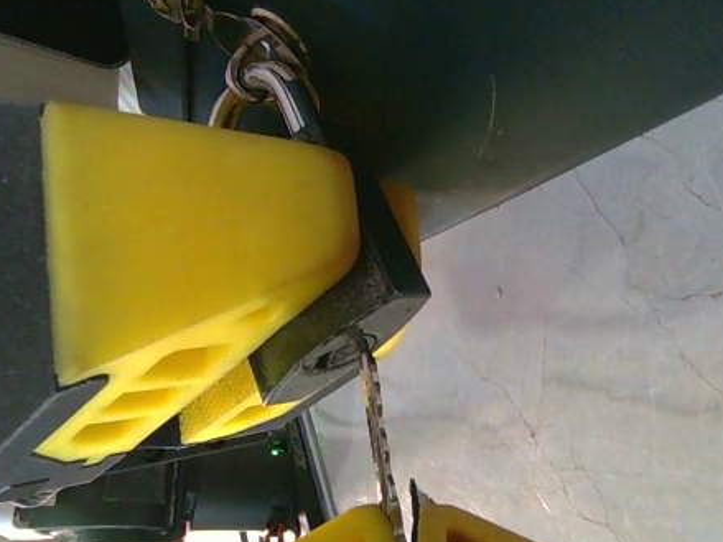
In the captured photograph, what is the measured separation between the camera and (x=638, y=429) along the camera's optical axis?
0.529ft

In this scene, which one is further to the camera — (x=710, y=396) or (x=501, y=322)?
(x=501, y=322)

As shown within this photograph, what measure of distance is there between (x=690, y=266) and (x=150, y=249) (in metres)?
0.130

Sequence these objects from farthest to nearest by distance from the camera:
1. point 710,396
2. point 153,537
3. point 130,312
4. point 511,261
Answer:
point 153,537
point 511,261
point 710,396
point 130,312

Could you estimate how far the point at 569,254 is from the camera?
0.650ft

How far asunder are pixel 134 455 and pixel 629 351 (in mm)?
124

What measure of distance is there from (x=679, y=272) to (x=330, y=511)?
10.71 inches

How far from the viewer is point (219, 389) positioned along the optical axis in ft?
0.345

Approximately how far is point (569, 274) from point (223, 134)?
14.2 cm

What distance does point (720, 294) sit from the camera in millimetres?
144

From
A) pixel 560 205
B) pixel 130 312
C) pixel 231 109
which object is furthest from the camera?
pixel 560 205

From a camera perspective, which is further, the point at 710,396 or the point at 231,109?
the point at 710,396

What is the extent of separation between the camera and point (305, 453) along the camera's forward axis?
0.414 metres

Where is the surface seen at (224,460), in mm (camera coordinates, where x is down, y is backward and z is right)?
(118, -402, -85)

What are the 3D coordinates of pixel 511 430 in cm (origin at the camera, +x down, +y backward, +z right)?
(5.4, -21.3, 5.0)

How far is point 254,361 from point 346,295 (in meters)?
0.021

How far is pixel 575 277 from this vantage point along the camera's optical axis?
0.194 m

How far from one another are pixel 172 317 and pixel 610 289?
139mm

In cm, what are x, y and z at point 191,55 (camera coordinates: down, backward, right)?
(-4.1, -12.6, -3.2)

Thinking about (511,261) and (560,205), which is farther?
(511,261)

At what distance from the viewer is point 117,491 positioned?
360mm

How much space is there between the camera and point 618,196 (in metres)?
0.181

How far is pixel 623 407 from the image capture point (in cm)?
16.7
